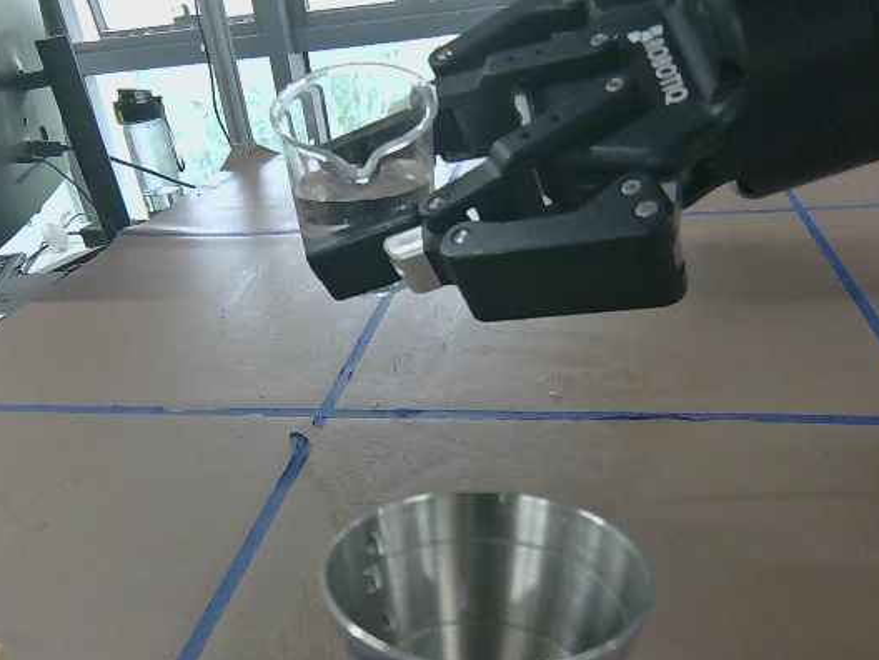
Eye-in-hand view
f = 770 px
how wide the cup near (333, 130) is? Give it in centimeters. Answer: 4.5 centimeters
